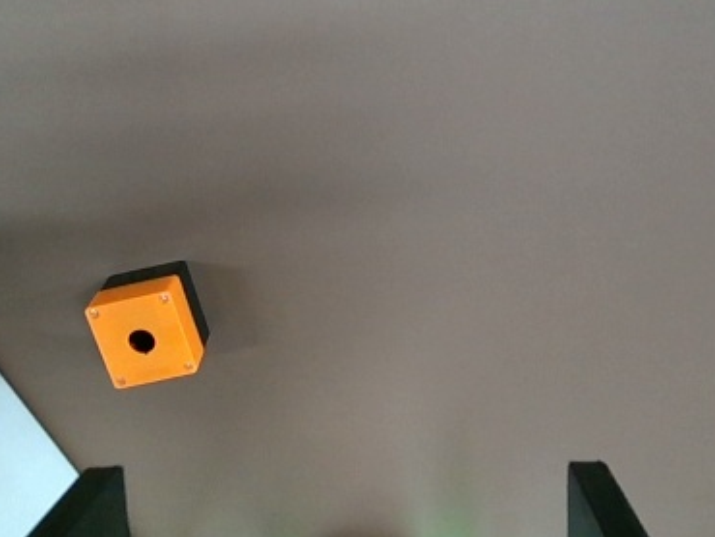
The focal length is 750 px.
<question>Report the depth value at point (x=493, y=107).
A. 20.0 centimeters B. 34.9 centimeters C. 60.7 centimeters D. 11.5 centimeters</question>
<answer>C</answer>
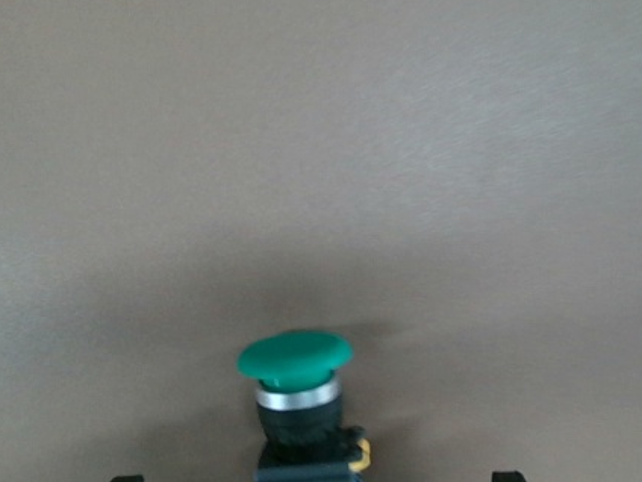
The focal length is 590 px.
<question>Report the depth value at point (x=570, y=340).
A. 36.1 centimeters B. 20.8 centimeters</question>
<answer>B</answer>
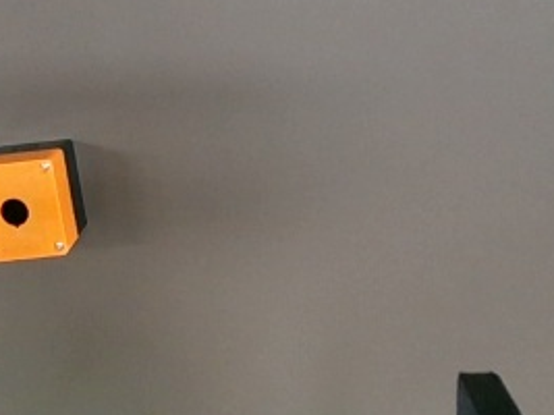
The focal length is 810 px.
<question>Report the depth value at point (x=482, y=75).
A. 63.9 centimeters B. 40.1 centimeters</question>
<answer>A</answer>
